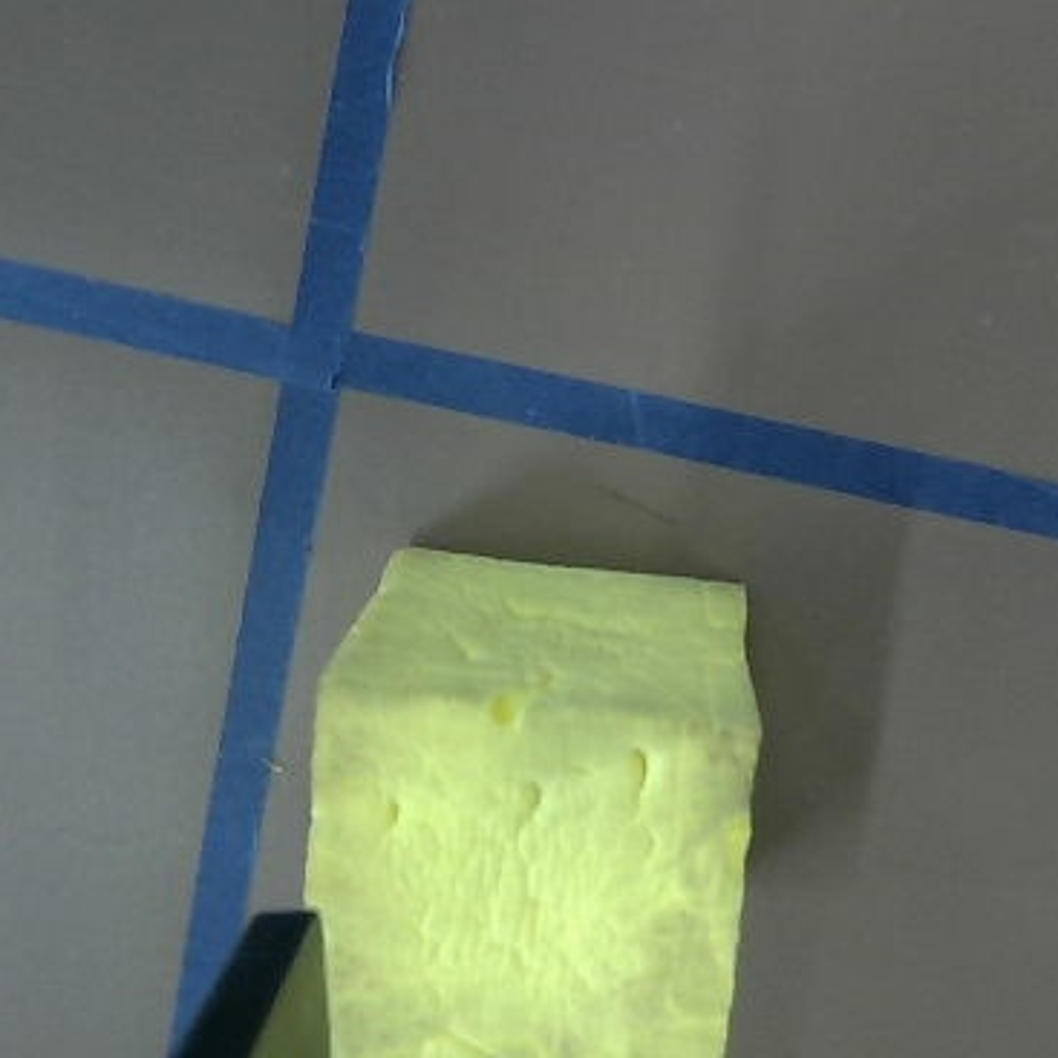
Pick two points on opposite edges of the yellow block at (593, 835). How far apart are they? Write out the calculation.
True size ≈ 5.9 cm
Opposite edges: (313, 806), (746, 851)
Size in pixels = sqrt((746 - 313)^2 + (851 - 806)^2) = 435 px
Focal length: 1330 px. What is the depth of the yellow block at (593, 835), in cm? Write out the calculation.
Depth = focal length * true size / size in pixels = 1330 * 5.9 / 435 = 18.0 cm
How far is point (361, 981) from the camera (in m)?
0.185
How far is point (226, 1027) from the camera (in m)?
0.120
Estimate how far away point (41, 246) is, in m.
0.224
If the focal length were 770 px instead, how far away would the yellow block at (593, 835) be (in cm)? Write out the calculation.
Depth = focal length * true size / size in pixels = 770 * 5.9 / 435 = 10.4 cm
